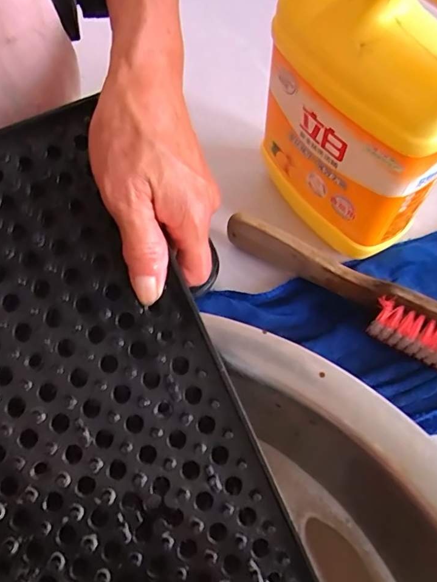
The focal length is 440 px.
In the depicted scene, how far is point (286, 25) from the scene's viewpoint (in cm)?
26.6

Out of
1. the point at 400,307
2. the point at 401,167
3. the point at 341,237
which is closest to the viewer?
the point at 401,167

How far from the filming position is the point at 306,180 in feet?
1.133

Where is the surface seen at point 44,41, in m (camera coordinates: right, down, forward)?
(-0.090, -0.129, 0.214)

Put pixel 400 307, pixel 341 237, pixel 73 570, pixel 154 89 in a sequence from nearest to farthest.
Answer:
pixel 154 89 → pixel 73 570 → pixel 400 307 → pixel 341 237

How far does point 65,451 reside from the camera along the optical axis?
0.220 meters

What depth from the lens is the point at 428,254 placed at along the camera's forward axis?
37.8cm

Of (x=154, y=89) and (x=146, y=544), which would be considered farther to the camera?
(x=146, y=544)

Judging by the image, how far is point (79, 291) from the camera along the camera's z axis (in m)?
0.224

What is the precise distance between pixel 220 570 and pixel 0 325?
16.1 cm

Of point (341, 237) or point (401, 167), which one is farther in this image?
point (341, 237)

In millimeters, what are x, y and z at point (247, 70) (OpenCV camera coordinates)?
(35, -268, 510)

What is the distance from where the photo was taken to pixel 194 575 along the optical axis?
225 mm

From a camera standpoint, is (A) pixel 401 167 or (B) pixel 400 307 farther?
(B) pixel 400 307

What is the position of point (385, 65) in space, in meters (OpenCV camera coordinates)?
(0.090, -0.122, 0.228)

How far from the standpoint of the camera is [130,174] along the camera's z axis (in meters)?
0.193

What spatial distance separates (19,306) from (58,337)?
0.025 meters

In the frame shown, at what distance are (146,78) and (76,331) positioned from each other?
0.420 feet

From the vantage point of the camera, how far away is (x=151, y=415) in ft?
0.740

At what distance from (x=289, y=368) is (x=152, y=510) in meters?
0.098

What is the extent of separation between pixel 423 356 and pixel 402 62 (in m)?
0.207

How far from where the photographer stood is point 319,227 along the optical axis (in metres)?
0.376

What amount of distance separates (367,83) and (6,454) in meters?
0.267
